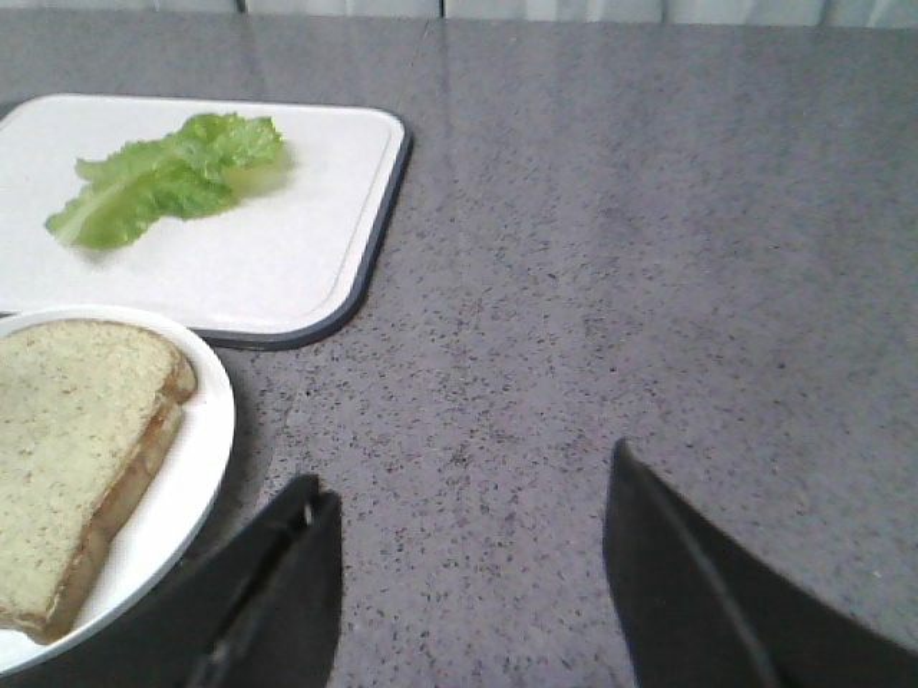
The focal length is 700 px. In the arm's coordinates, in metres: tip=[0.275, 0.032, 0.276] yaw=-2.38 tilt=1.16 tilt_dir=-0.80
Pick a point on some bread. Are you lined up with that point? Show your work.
Bread: pixel (93, 390)
Going straight down, the gripper lands: below the picture
Offset right in the picture ~ -0.168 m
Offset up in the picture ~ 0.148 m
Picture right, in the arm's axes = (cos(yaw), sin(yaw)) = (cos(-2.38), sin(-2.38)) = (-0.724, -0.690)
Picture up, in the arm's axes = (-sin(yaw), cos(yaw)) = (0.690, -0.724)
Move = offset right * picture right + offset up * picture up = -0.168 * (-0.724, -0.690) + 0.148 * (0.690, -0.724) = (0.224, 0.009) m
New position = tip + move = (0.275, 0.032) + (0.224, 0.009) = (0.499, 0.041) m
Length of the move = sqrt(0.224**2 + 0.009**2) = 0.224 m
Lined up (within 0.02 m)? 0.224 >= 0.02, so no
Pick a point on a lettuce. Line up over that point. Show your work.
Lettuce: pixel (169, 175)
Going straight down, the gripper lands: below the picture
Offset right in the picture ~ -0.185 m
Offset up in the picture ~ 0.325 m
Picture right, in the arm's axes = (cos(yaw), sin(yaw)) = (cos(-2.38), sin(-2.38)) = (-0.724, -0.690)
Picture up, in the arm's axes = (-sin(yaw), cos(yaw)) = (0.690, -0.724)
Move = offset right * picture right + offset up * picture up = -0.185 * (-0.724, -0.690) + 0.325 * (0.690, -0.724) = (0.358, -0.108) m
New position = tip + move = (0.275, 0.032) + (0.358, -0.108) = (0.633, -0.076) m
Length of the move = sqrt(0.358**2 + (-0.108)**2) = 0.374 m
Already lined up (within 0.02 m)? 0.374 >= 0.02, so no
